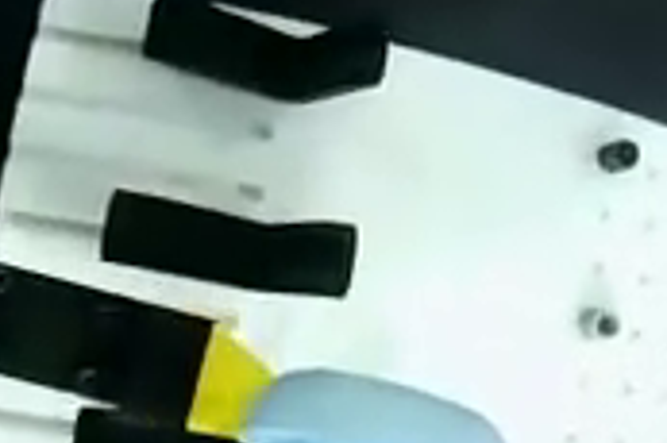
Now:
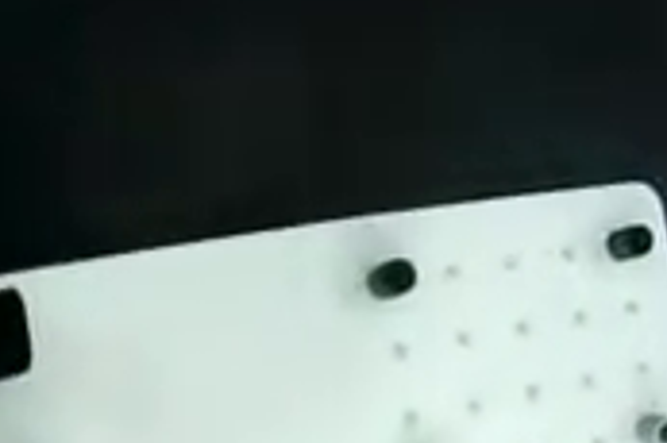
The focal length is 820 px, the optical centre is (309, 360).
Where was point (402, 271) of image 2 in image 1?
[629, 153]
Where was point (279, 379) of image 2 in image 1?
[517, 196]
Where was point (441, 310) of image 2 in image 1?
[640, 197]
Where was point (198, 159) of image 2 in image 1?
[499, 15]
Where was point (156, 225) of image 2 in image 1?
[455, 46]
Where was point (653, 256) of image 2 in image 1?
out of view
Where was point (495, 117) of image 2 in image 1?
out of view
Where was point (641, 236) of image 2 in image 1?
out of view
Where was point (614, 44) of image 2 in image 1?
out of view
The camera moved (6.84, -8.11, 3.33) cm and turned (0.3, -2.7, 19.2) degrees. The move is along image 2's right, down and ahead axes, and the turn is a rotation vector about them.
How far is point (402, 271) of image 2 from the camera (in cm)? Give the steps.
Match in image 1: (629, 153)
Lens distortion: too large to triangulate
Depth: about 22.6 cm
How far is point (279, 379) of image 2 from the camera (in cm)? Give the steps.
Match in image 1: (517, 196)
Lens distortion: too large to triangulate
Depth: about 22.9 cm
